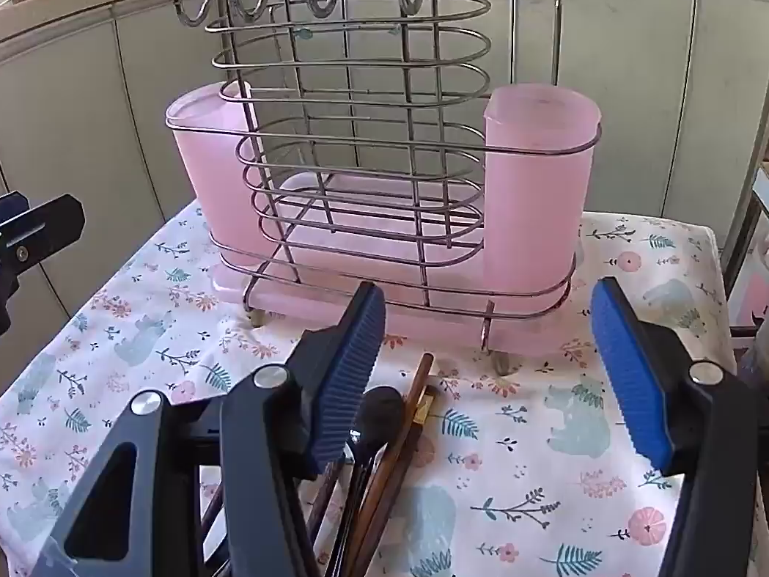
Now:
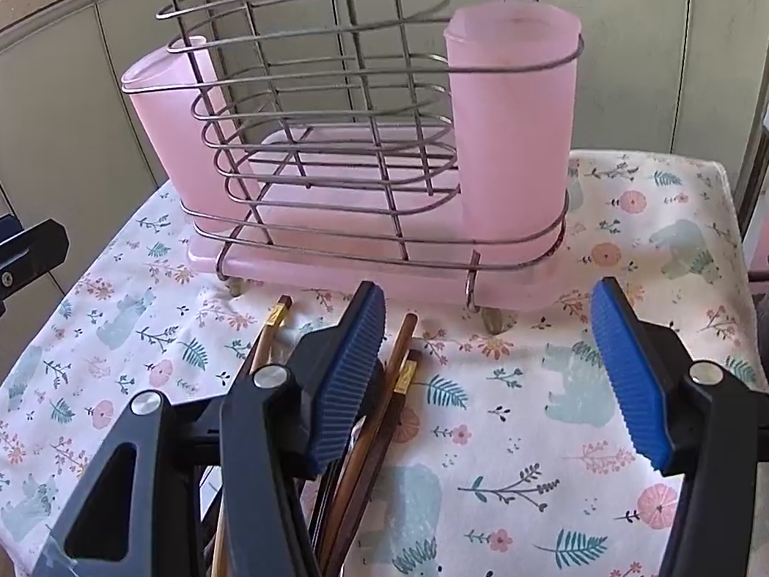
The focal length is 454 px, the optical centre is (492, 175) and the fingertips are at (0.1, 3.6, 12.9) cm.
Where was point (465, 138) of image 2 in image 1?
[493, 203]
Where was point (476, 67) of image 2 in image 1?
[512, 148]
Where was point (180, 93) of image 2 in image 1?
[227, 137]
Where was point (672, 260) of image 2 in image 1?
[663, 315]
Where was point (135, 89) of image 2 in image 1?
[180, 126]
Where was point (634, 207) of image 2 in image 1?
[630, 267]
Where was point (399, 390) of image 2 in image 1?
[417, 421]
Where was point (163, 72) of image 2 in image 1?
[210, 115]
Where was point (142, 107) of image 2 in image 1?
[184, 143]
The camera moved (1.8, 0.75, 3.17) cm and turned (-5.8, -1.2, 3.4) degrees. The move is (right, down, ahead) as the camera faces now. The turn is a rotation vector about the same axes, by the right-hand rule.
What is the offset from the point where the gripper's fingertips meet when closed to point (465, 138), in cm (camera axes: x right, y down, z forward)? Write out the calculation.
In image 1: (493, 203)
Lens distortion: small
Corrected for the turn = (493, 203) rotated by (5.8, 1.2, -3.4) degrees = (503, 157)
Disparity in x = 503 - 465 = 38 px
Pixels from centre = 503 - 492 = 11 px
Depth = (focal length * move right - pixels from centre * move ahead) / disparity = (454 * 1.8 - 11 * 3.17) / 38 = (817.2 - 34.87) / 38 = 782.33 / 38 = 20.6 cm
Right of the camera = (x - centre x) * depth / focal length = (465 - 492) * 20.6 / 454 = -1.2 cm
Down from the camera = (y - centre y) * depth / focal length = (138 - 175) * 20.6 / 454 = -1.7 cm
From the fingertips = (right, down, depth) - fingertips = (-1.2, -1.7, 20.6) - (0.1, 3.6, 12.9) = (-1.3, -5.3, 7.7) cm
Would the fingertips close on that exact spot? no
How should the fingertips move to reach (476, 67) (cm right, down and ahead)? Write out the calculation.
In image 1: (512, 148)
Lens distortion: small
Corrected for the turn = (512, 148) rotated by (5.8, 1.2, -3.4) degrees = (519, 100)
Disparity in x = 519 - 476 = 43 px
Pixels from centre = 519 - 492 = 27 px
Depth = (focal length * move right - pixels from centre * move ahead) / disparity = (454 * 1.8 - 27 * 3.17) / 43 = (817.2 - 85.59) / 43 = 731.61 / 43 = 17.0 cm
Right of the camera = (x - centre x) * depth / focal length = (476 - 492) * 17.0 / 454 = -0.6 cm
Down from the camera = (y - centre y) * depth / focal length = (67 - 175) * 17.0 / 454 = -4.0 cm
From the fingertips = (right, down, depth) - fingertips = (-0.6, -4.0, 17.0) - (0.1, 3.6, 12.9) = (-0.7, -7.6, 4.1) cm
Would the fingertips close on that exact spot? no
